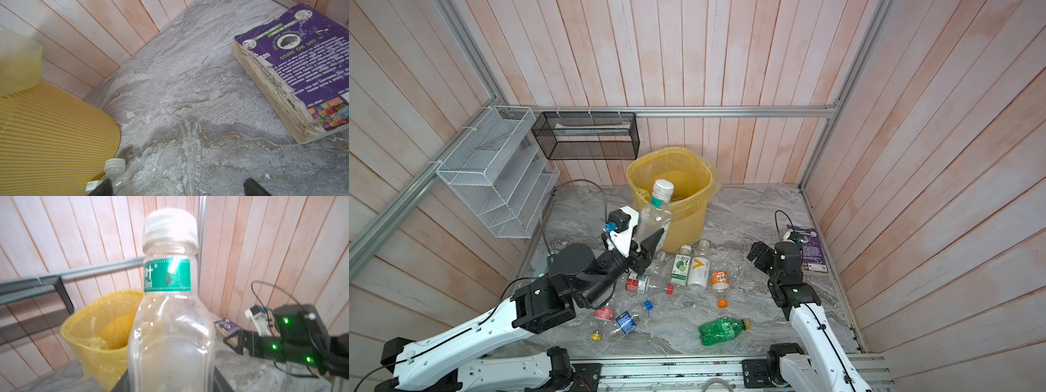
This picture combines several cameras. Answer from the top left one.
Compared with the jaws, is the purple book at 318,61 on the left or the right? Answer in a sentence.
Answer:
The side of the gripper that the purple book at 318,61 is on is the right.
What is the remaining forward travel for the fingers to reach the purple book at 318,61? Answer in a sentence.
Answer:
Depth-wise, along the approach, the purple book at 318,61 lies in front of the fingers by 13.0 centimetres.
